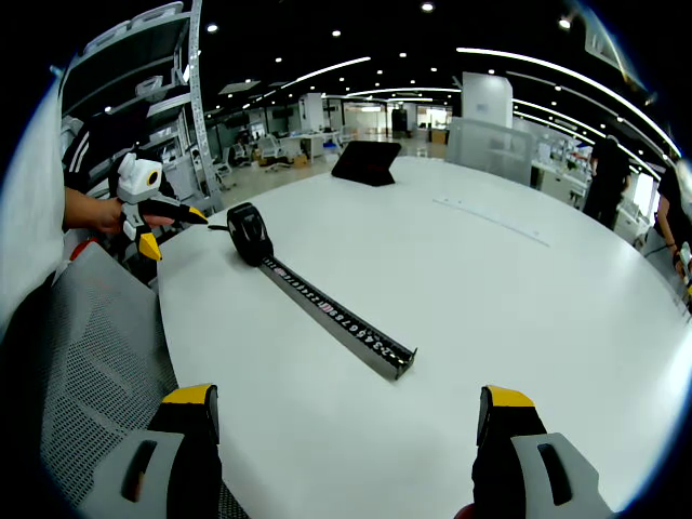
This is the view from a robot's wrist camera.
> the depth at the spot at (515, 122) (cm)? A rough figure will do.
371 centimetres
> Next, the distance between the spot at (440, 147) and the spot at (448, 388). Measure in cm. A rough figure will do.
589 centimetres
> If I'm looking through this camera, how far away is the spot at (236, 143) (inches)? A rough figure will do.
169 inches
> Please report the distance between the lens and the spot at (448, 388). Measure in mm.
165 millimetres
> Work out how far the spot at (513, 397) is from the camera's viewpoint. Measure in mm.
81 millimetres
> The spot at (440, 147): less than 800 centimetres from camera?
Yes
